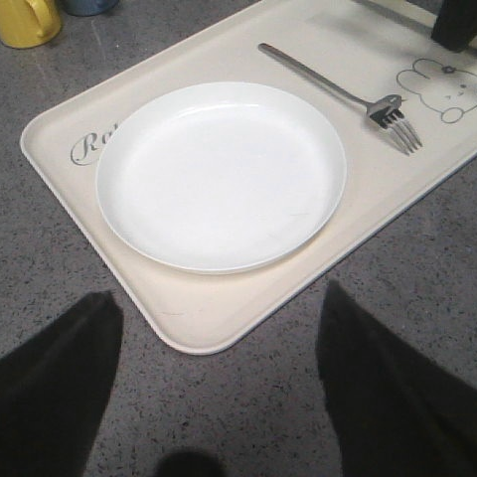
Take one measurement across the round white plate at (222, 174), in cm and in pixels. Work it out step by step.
Actual span ≈ 18.3 cm
Edges: (96, 177), (345, 177)
Span in pixels = 345 − 96 = 249 px
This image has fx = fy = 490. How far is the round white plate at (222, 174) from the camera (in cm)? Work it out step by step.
Distance = focal length × actual span ÷ span in pixels = 490 × 18.3 ÷ 249 = 36.0 cm
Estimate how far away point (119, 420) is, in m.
0.278
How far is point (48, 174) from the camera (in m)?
0.395
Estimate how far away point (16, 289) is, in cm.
33.6
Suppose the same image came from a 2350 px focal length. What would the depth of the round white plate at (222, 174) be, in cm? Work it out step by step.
Distance = focal length × actual span ÷ span in pixels = 2350 × 18.3 ÷ 249 = 172.7 cm
